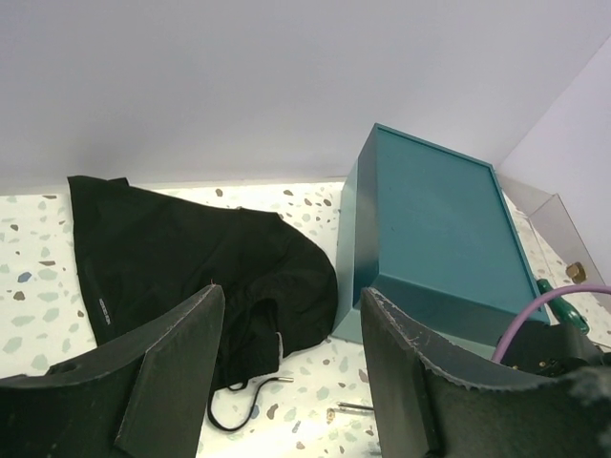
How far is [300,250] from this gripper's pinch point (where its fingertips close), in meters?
0.419

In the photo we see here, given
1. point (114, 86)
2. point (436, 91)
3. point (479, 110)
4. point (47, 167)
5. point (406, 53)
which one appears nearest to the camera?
point (114, 86)

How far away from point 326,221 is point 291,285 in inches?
9.19

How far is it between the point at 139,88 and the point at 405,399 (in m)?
0.548

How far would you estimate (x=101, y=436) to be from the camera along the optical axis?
61 millimetres

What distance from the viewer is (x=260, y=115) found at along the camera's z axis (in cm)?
61.3

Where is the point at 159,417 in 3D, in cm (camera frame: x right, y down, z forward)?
(-3.5, 4.2, 8.4)

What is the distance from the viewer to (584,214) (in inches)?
33.21

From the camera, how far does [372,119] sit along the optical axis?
717 mm

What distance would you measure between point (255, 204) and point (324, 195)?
145 millimetres

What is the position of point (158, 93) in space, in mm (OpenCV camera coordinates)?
(-217, -195, 521)

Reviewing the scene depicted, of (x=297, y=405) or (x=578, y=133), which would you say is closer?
(x=297, y=405)

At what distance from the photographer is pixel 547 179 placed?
2.993ft

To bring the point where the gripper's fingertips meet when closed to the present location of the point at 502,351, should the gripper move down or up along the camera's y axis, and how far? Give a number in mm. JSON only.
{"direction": "down", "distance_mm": 83}

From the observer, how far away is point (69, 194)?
21.82 inches

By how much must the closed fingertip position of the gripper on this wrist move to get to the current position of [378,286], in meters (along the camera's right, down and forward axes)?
(0.086, 0.039, 0.286)

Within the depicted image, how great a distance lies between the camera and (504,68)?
0.736 m

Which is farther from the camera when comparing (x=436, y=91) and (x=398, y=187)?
(x=436, y=91)

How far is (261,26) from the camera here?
0.501 m

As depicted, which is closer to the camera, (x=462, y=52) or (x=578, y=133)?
(x=462, y=52)

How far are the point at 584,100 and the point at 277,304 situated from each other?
850mm

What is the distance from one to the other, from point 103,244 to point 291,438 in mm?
343

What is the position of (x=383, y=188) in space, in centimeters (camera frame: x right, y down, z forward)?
(10.2, -6.2, 52.8)

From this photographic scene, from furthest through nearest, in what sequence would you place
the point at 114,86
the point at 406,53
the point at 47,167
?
the point at 406,53
the point at 47,167
the point at 114,86

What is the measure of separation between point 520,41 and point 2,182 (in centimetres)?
90.7

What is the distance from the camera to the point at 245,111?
0.597 meters

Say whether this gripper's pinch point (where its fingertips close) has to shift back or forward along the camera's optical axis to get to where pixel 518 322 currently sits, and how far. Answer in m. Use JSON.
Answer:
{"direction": "forward", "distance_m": 0.194}
